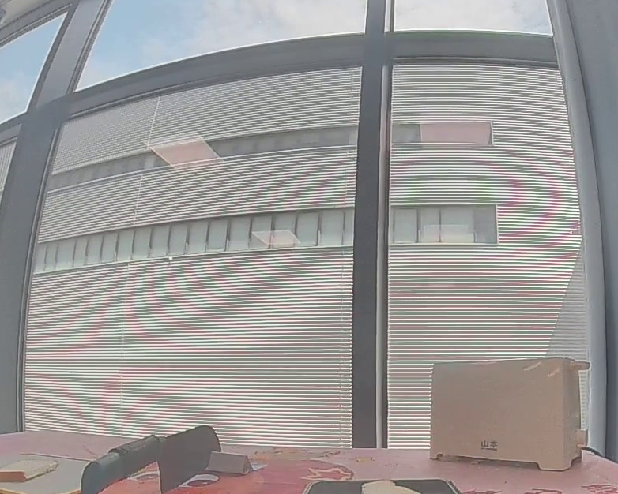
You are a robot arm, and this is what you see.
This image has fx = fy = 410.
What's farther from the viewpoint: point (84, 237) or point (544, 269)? point (84, 237)
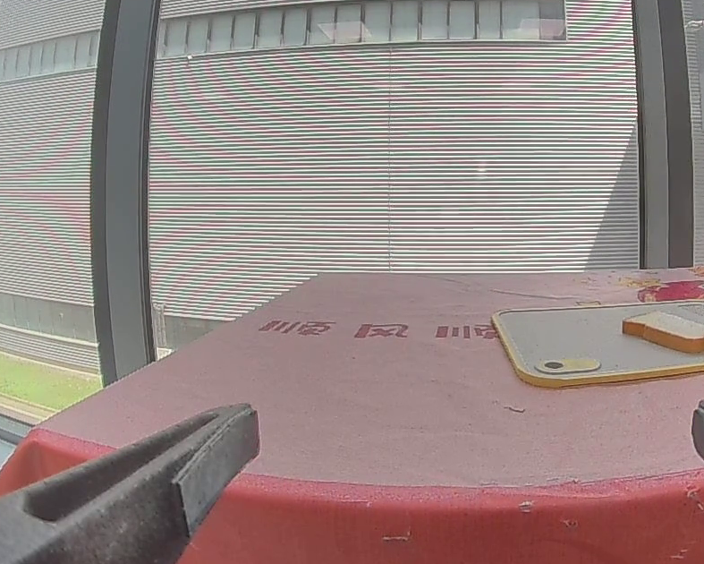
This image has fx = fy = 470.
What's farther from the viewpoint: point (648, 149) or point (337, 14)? point (337, 14)
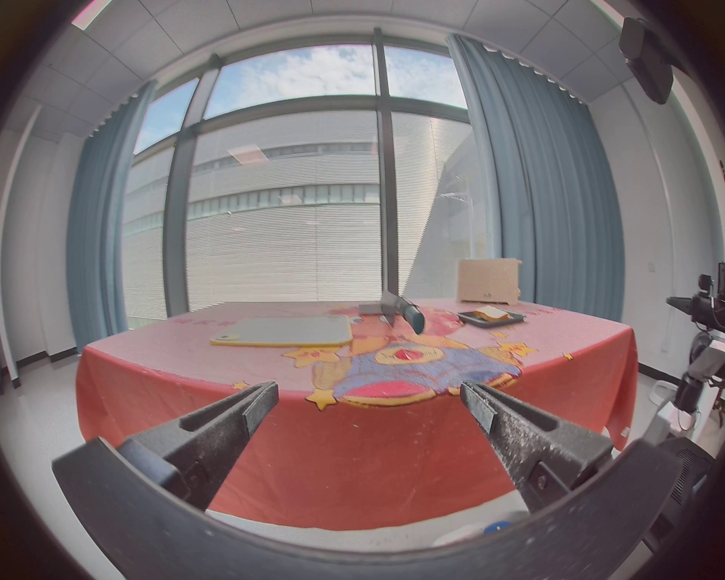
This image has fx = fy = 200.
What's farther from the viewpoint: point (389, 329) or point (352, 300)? point (352, 300)
